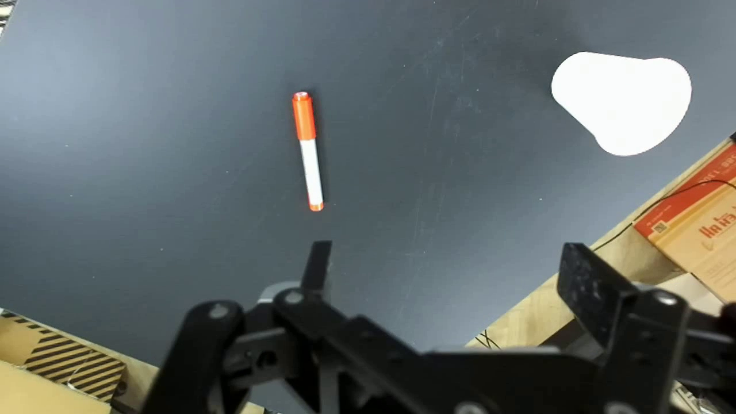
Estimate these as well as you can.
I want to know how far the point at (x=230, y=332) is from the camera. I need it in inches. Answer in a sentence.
The z-distance from the camera to the point at (x=230, y=332) is 3.9 in.
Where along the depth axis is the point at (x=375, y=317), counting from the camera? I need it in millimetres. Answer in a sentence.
Looking through the camera, the point at (x=375, y=317) is about 633 mm away.
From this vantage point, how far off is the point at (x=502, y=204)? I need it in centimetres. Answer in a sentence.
The camera is separated from the point at (x=502, y=204) by 55.4 cm.
